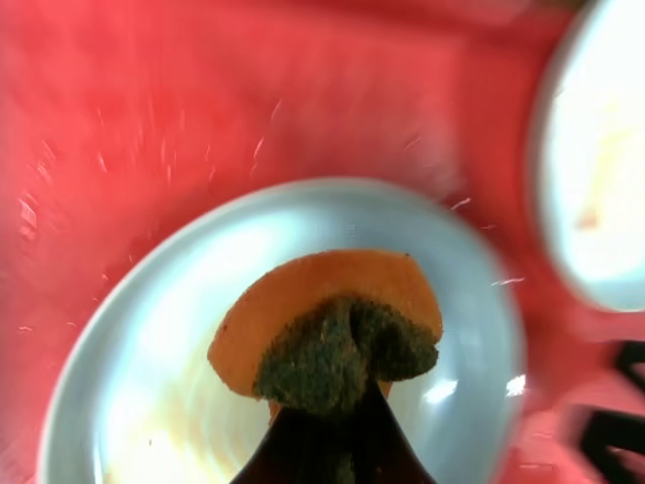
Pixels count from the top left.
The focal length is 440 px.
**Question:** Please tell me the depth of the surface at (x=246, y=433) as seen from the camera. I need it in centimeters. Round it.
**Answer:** Close to 17 cm.

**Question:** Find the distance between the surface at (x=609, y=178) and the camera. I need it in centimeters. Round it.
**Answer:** Somewhere near 21 cm.

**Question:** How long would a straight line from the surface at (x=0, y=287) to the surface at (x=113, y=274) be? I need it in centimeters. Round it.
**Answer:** Straight line: 3 cm.

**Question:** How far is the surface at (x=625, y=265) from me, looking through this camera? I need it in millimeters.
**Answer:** Depth: 228 mm.

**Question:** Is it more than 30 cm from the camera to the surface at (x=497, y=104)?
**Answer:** no

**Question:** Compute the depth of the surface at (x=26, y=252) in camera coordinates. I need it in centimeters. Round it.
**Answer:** 13 cm from the camera.

